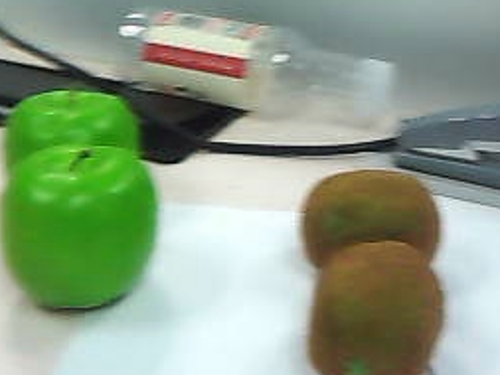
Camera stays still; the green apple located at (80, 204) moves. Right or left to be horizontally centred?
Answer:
right
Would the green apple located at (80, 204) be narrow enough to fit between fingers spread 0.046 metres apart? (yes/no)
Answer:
no
